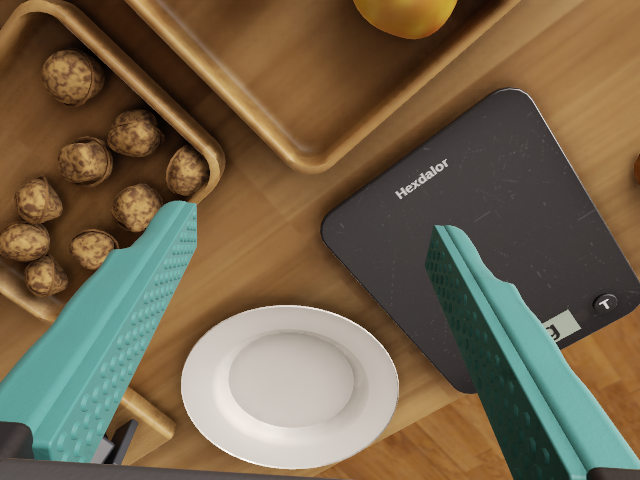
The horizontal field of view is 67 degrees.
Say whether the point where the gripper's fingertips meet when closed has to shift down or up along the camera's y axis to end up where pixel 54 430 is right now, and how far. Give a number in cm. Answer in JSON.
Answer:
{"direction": "down", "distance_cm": 3.1}

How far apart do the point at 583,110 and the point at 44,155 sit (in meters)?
0.37

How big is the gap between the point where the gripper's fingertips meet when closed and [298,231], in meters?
0.20

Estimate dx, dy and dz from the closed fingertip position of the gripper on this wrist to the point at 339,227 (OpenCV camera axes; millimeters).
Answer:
(16, -7, 180)

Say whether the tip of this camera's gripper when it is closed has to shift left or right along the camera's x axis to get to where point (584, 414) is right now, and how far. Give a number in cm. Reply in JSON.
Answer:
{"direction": "right", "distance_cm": 5.1}

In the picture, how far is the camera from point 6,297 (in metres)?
0.40

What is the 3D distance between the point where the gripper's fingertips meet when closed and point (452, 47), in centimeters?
17.5

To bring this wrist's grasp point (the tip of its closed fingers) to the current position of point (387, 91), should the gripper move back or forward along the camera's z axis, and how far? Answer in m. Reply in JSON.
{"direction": "forward", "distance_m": 0.145}

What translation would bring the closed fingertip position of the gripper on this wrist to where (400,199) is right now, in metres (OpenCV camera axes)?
(0.059, -0.027, 0.170)

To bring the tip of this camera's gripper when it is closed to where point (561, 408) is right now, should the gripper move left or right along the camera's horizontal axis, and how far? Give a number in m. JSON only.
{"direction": "right", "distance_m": 0.047}

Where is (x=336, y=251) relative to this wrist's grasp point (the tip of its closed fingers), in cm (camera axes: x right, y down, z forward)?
(1.4, 1.0, 18.9)

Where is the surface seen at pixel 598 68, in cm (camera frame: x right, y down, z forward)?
(18.3, -11.3, 31.5)

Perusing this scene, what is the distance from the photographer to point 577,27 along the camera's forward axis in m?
0.30

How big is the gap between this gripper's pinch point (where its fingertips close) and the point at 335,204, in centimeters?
19.4

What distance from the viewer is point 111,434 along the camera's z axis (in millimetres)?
443

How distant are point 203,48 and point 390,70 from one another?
120 mm

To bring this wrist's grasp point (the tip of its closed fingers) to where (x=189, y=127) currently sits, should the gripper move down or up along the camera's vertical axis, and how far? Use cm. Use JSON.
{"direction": "up", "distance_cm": 7.1}

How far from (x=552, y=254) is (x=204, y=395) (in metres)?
0.31

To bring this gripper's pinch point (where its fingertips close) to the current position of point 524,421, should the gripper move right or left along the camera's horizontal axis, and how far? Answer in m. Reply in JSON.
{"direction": "right", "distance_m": 0.041}

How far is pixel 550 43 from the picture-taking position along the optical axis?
30.8cm
